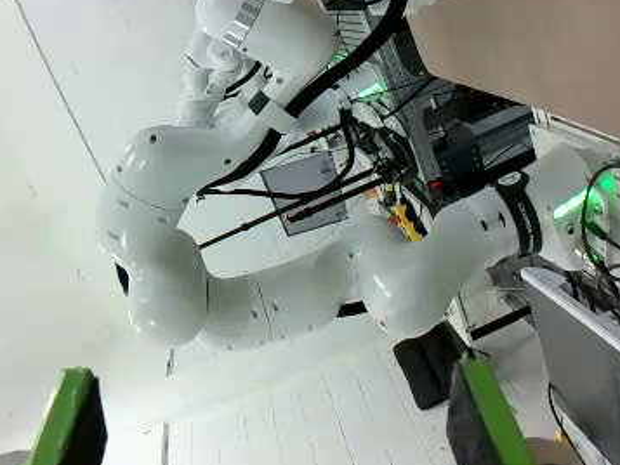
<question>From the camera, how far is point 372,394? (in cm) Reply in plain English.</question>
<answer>Point 372,394 has a depth from the camera of 344.1 centimetres.</answer>
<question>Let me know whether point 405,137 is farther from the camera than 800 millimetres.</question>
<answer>Yes</answer>
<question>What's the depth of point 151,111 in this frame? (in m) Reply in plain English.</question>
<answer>Relative to the camera, point 151,111 sits at a depth of 4.365 metres.</answer>
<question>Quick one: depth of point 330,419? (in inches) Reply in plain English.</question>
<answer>The range from the camera to point 330,419 is 132.2 inches.</answer>
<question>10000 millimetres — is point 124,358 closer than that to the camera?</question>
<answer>Yes</answer>
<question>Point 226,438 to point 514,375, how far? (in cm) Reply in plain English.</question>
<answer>Point 226,438 and point 514,375 are 163.0 centimetres apart.</answer>
